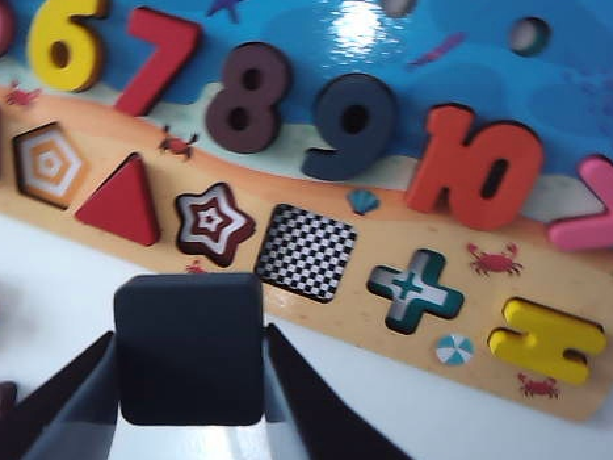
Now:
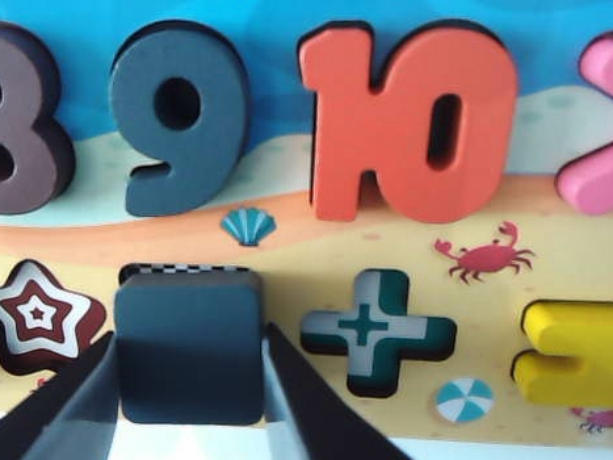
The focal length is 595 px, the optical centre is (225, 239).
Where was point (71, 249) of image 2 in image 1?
[253, 183]
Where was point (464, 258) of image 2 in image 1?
[482, 258]
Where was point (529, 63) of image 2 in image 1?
[551, 158]
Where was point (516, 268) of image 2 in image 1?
[510, 273]
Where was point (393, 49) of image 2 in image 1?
[481, 127]
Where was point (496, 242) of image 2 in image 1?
[503, 254]
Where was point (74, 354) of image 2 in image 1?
[221, 251]
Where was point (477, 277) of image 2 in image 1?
[486, 273]
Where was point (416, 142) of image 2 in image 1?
[477, 180]
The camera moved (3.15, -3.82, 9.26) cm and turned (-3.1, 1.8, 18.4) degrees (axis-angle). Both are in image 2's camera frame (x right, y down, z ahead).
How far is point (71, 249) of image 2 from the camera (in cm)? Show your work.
Match in image 1: (253, 183)
Lens distortion: small
Without the rotation = (253, 183) rotated by (3.1, -1.8, -18.4) degrees = (210, 148)
Disparity in x = 210 - 71 = 139 px
Pixels from centre = 210 - 225 = -15 px
Depth = (focal length * move right - pixels from centre * move ahead) / disparity = (595 * 3.15 - (-15) * 9.26) / 139 = (1874.25 - (-138.9)) / 139 = 2013.15 / 139 = 14.5 cm
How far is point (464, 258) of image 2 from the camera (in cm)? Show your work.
Match in image 1: (482, 258)
Lens distortion: small
Without the rotation = (482, 258) rotated by (3.1, -1.8, -18.4) degrees = (449, 148)
Disparity in y = 148 - 258 = -110 px
Pixels from centre = 148 - 239 = -91 px
Depth = (focal length * move down - pixels from centre * move ahead) / disparity = (595 * (-3.82) - (-91) * 9.26) / (-110) = (-2272.9 - (-842.66)) / (-110) = -1430.24 / (-110) = 13.0 cm
